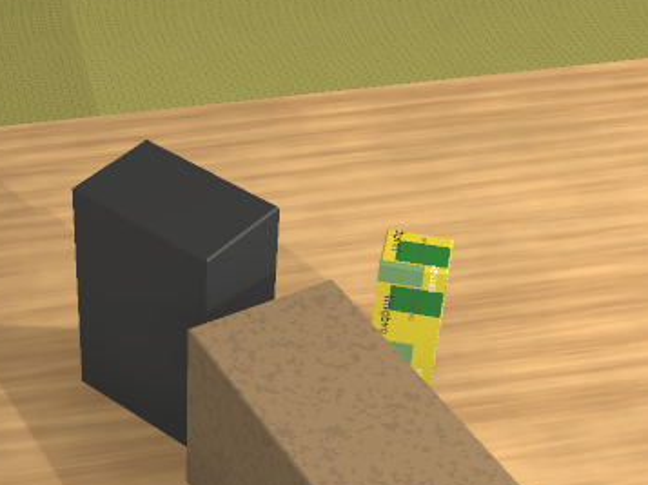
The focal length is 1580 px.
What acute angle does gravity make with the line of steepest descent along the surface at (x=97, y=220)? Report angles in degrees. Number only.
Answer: 0
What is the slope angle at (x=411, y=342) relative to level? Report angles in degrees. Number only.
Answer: 90
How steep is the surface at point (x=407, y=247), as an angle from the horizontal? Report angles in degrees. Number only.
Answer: 0
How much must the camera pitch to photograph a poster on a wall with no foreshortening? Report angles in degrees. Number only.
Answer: 39
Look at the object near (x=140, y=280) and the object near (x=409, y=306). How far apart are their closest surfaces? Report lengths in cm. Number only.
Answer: 4.2
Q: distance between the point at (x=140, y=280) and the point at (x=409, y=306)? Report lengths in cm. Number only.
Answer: 11.2
